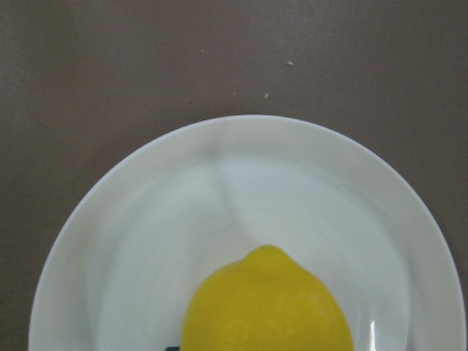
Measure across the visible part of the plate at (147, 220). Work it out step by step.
True size ≈ 17.5 cm
Opposite edges: (60, 233), (440, 233)
Apparent size = 440 - 60 = 380 px
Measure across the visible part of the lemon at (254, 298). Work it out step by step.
True size ≈ 6.5 cm
Opposite edges: (192, 298), (333, 298)
Apparent size = 333 - 192 = 141 px
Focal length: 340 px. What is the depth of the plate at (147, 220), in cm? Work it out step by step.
Depth = focal length · true size / apparent size = 340 · 17.5 / 380 = 15.7 cm
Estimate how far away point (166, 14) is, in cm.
17.9
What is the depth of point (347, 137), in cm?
18.2
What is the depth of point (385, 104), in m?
0.187
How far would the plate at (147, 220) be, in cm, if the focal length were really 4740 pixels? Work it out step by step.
Depth = focal length · true size / apparent size = 4740 · 17.5 / 380 = 218.3 cm
